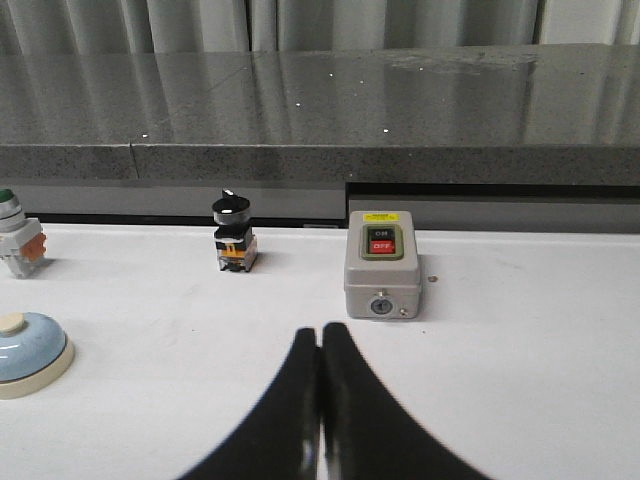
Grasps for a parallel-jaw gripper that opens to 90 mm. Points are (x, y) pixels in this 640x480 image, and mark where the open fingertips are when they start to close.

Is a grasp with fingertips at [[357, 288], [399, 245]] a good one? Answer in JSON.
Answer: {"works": false, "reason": "too_narrow"}

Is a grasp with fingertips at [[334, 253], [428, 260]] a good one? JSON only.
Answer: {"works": true}

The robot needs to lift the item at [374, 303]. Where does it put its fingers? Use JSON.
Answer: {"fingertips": [[334, 264], [426, 265]]}

